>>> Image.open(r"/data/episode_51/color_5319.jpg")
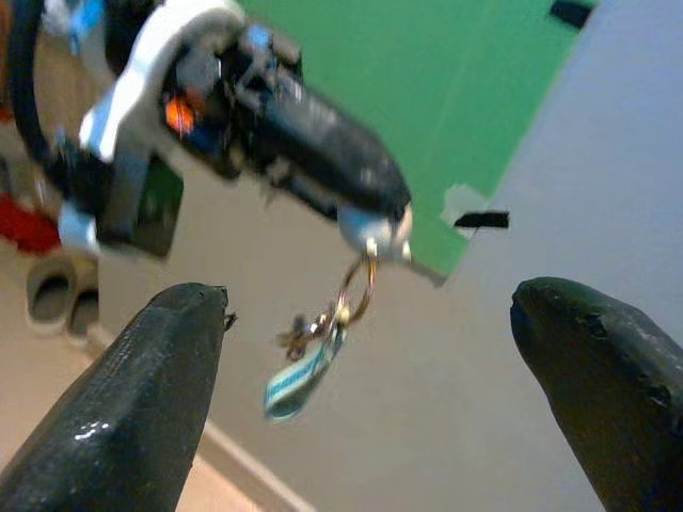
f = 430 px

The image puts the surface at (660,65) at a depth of 34.3 centimetres.
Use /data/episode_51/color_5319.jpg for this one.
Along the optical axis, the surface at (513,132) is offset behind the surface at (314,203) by 22.3 centimetres.
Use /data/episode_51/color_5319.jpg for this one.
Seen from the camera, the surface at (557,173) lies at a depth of 40.5 centimetres.
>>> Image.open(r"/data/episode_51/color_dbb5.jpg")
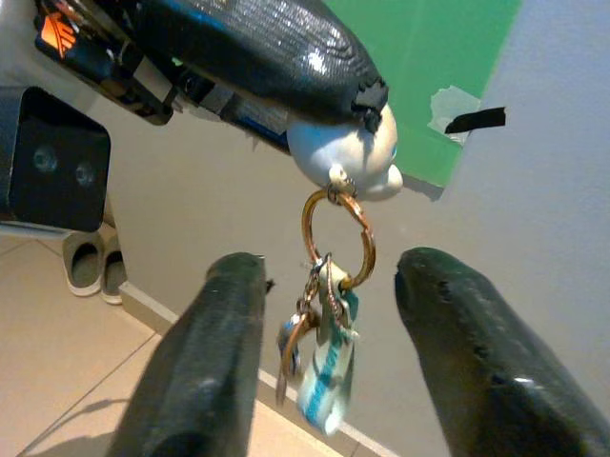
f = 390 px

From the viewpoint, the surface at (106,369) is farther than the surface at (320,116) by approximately 82.3 centimetres.
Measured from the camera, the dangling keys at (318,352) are 11.0 centimetres away.
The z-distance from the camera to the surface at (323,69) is 8.4 centimetres.
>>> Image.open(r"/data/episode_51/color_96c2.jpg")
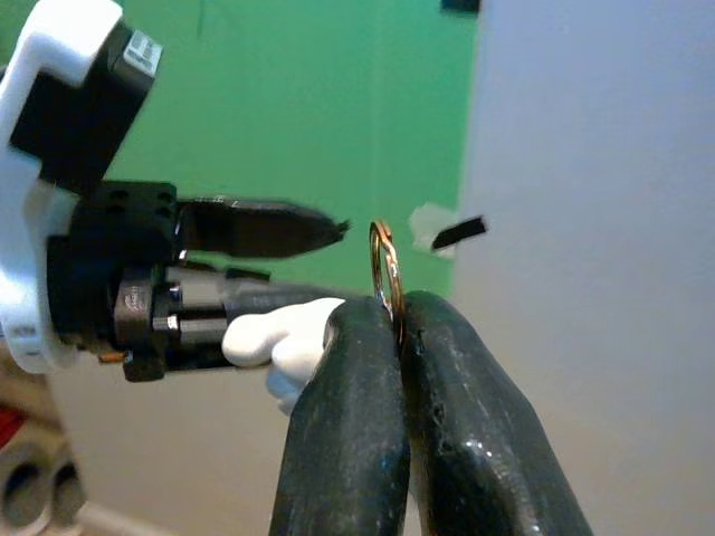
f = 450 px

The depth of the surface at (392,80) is 39.2 centimetres.
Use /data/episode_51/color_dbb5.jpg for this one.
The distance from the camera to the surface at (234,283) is 7.7 centimetres.
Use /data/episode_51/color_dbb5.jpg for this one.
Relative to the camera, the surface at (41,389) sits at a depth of 87.4 centimetres.
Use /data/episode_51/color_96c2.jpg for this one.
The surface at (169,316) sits 13.6 centimetres from the camera.
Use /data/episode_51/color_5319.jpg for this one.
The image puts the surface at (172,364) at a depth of 7.0 centimetres.
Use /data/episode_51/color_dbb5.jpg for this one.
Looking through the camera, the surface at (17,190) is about 11.2 centimetres away.
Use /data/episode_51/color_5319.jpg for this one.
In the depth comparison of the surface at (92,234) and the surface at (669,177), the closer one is the surface at (92,234).
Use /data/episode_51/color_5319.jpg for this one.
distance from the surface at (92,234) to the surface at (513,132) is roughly 37.8 centimetres
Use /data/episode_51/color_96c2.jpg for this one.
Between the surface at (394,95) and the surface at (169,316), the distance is 32.0 centimetres.
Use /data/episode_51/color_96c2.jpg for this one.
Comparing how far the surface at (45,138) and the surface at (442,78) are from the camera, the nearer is the surface at (45,138).
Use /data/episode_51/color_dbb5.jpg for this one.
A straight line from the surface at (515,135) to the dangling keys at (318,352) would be 34.6 centimetres long.
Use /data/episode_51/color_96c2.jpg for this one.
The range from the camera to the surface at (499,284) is 43.4 centimetres.
